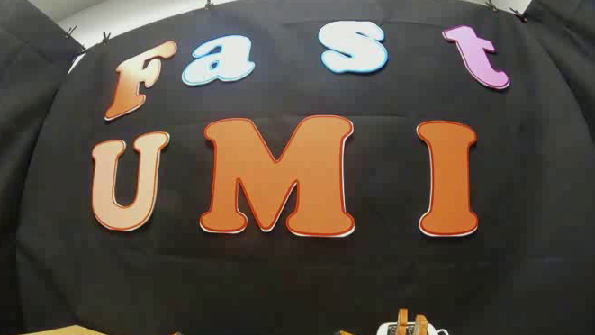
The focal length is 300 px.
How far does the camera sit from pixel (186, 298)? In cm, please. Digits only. 56.6
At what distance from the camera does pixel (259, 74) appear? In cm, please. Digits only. 74.6
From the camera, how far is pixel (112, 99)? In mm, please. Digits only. 810
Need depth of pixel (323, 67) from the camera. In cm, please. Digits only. 72.9
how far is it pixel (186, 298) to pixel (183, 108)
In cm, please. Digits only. 56.4
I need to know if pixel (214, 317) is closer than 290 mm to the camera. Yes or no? No.
